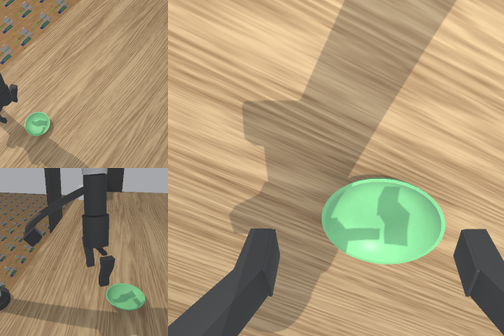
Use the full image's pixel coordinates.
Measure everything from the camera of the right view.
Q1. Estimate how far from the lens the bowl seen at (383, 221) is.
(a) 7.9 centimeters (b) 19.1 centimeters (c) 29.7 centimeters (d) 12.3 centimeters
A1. (c)

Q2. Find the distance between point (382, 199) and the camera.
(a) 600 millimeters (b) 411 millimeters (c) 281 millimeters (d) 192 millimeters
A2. (c)

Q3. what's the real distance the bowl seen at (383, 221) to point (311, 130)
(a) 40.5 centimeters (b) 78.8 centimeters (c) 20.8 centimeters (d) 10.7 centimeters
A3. (d)

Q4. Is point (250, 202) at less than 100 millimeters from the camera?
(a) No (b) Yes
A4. (a)

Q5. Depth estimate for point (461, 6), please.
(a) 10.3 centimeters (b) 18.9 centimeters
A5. (b)

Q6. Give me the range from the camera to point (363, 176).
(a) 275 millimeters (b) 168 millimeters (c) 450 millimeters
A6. (a)

